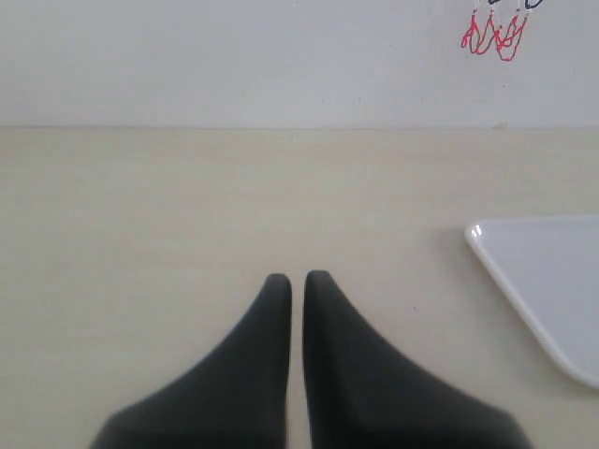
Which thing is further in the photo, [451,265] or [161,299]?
[451,265]

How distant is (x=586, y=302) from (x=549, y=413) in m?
0.129

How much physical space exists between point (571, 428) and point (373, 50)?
0.499 meters

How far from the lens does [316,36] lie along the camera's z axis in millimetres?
623

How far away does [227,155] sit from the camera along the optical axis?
2.039 feet

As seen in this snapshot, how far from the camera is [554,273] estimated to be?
0.421 m

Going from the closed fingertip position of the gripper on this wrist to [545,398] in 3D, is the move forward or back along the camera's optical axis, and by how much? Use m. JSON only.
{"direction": "forward", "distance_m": 0.198}

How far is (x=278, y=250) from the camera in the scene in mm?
444

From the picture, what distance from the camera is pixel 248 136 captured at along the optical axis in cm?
68.0

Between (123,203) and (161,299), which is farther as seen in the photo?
(123,203)

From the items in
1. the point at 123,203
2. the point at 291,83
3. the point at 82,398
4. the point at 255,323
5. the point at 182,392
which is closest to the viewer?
the point at 182,392

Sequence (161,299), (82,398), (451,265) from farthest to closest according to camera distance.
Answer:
(451,265) > (161,299) > (82,398)

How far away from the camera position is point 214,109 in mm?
680

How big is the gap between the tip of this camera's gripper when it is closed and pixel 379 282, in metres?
0.300

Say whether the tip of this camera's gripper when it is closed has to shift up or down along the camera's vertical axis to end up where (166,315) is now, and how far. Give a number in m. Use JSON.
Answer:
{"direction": "down", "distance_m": 0.058}

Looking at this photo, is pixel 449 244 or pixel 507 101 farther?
pixel 507 101

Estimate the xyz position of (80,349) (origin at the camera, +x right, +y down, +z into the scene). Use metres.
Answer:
(-0.160, 0.108, 0.343)

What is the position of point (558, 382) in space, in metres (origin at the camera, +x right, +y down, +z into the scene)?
(0.184, 0.126, 0.328)

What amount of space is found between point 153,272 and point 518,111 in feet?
1.928

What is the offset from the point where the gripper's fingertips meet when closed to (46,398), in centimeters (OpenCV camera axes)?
(-16.9, 9.8, 19.1)

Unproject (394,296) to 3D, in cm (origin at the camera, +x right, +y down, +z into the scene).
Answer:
(8.3, 8.0, 39.4)

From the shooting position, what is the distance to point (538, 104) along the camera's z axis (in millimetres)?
702

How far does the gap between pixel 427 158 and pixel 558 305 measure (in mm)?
281

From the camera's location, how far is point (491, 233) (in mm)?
465

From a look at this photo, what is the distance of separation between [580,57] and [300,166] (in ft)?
1.417

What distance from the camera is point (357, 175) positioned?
1.902ft
